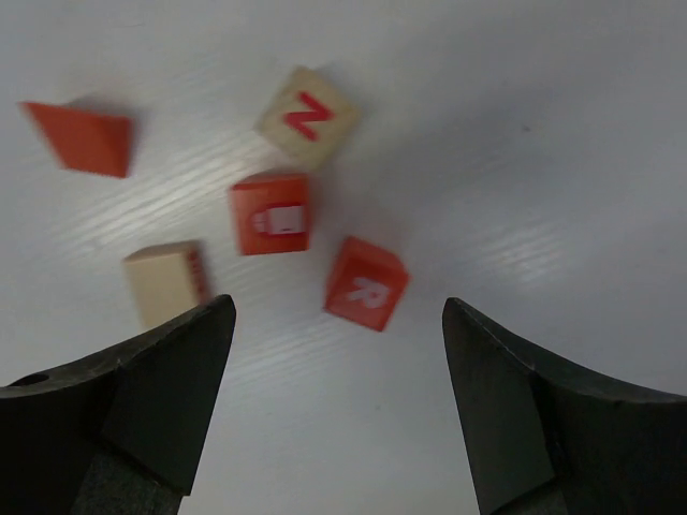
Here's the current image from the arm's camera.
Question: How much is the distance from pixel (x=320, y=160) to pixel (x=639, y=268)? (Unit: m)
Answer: about 0.174 m

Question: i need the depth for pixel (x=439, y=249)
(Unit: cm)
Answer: about 20.9 cm

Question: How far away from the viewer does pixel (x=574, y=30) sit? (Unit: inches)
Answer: about 7.3 in

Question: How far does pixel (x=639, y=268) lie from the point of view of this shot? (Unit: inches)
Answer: about 8.5 in

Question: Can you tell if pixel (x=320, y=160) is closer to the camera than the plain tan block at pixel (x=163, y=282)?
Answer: yes

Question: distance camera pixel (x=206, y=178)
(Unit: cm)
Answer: about 19.6 cm

